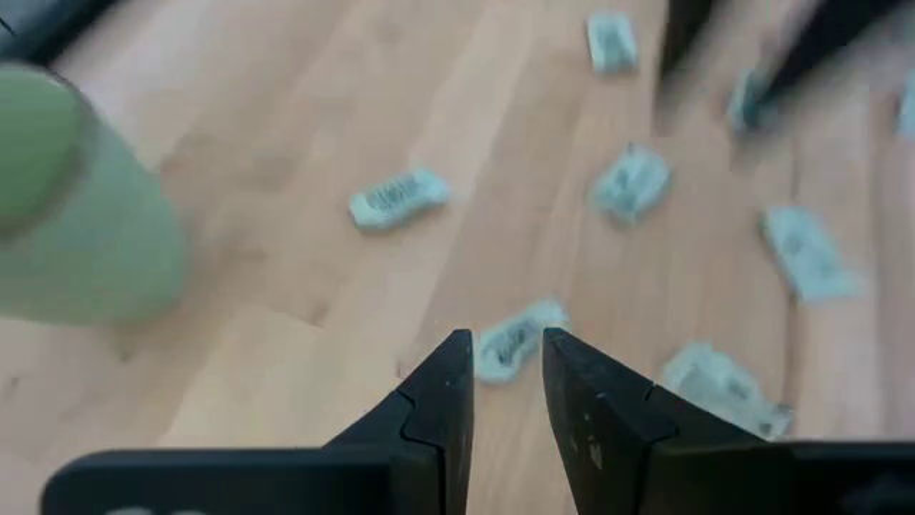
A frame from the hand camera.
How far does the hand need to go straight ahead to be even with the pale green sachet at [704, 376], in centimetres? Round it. Looks like 10 centimetres.
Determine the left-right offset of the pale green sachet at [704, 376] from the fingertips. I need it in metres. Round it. Close to 0.11 metres right.
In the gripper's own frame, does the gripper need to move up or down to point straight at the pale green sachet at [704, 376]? The gripper should go down.
